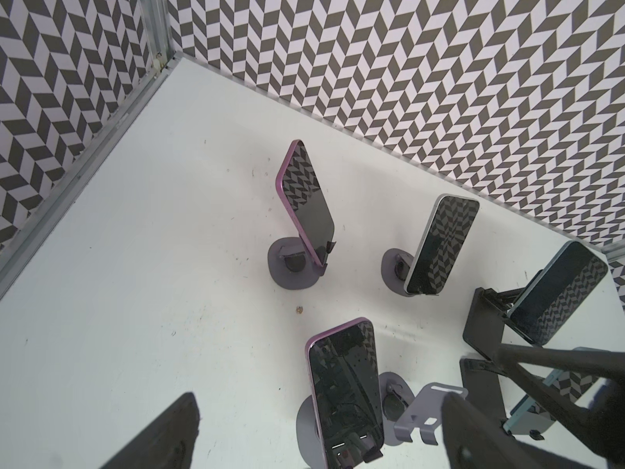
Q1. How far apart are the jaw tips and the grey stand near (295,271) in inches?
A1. Close to 12.4 in.

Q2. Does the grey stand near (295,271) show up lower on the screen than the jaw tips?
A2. No.

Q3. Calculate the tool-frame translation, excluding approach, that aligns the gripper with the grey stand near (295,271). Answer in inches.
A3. It's 0.8 in to the left and 4.8 in down.

